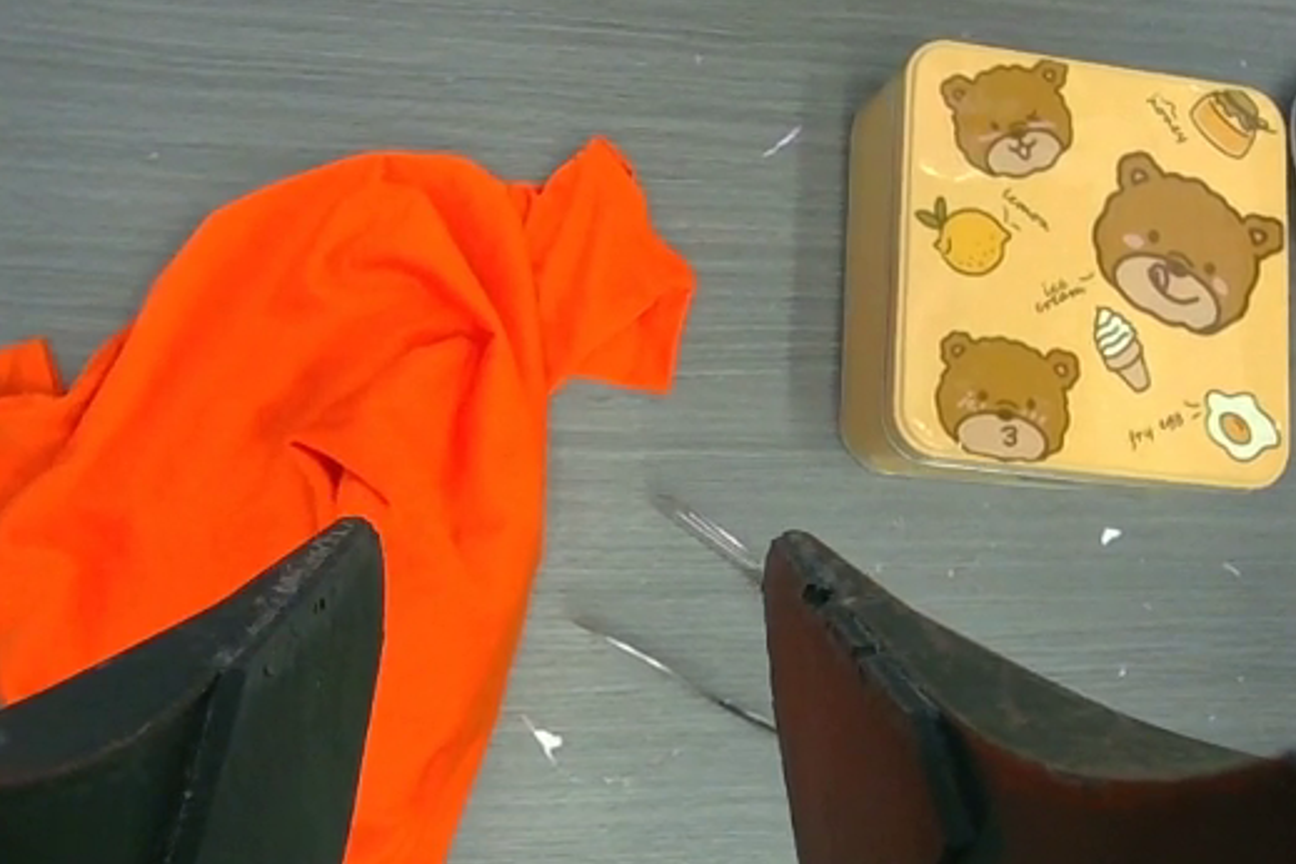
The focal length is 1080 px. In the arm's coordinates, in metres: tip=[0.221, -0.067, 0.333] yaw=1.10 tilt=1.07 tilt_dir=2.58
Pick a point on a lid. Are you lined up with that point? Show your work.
Lid: pixel (1089, 250)
Where the gripper would land, going straight down: (466, 598)
Gap right in the image: about 0.261 m
Gap up in the image: about 0.145 m
Image right, in the arm's axes = (cos(yaw), sin(yaw)) = (cos(1.10), sin(1.10)) = (0.454, 0.891)
Image up, in the arm's axes = (-sin(yaw), cos(yaw)) = (-0.891, 0.454)
Move = gap right * image right + gap up * image up = 0.261 * (0.454, 0.891) + 0.145 * (-0.891, 0.454) = (-0.011, 0.298) m
Goal = tip + move = (0.221, -0.067) + (-0.011, 0.298) = (0.210, 0.231) m
Length of the move = sqrt((-0.011)^2 + 0.298^2) = 0.298 m
Lined up (within 0.02 m)? 0.298 >= 0.02, so no
